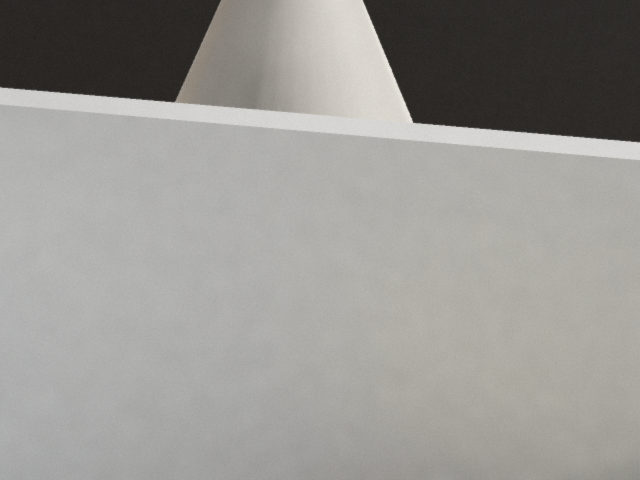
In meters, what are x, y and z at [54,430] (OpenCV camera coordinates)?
(-0.081, 0.058, 0.362)

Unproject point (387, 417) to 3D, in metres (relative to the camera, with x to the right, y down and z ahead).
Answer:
(0.020, 0.051, 0.341)

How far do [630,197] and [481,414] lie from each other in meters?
0.083

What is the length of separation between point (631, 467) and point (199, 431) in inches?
5.01

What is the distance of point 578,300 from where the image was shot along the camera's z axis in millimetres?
308

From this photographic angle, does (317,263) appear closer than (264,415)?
Yes

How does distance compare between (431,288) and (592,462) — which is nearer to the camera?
(431,288)

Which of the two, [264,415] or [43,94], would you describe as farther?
[264,415]

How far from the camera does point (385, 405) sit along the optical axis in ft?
1.111

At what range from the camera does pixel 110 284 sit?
0.324 m

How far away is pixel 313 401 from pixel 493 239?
0.255 ft

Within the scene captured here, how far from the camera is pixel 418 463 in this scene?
351mm

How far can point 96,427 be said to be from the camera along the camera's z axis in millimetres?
359

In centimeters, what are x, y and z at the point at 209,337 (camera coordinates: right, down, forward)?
(-3.1, 2.7, 33.1)

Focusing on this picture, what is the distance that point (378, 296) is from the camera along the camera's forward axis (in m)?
0.315

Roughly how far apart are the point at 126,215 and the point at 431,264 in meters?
0.081

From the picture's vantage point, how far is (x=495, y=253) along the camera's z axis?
302mm

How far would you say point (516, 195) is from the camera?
291 mm

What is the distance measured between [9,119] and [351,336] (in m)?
0.107

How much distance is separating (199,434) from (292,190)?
0.314ft

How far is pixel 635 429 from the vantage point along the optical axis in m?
0.333
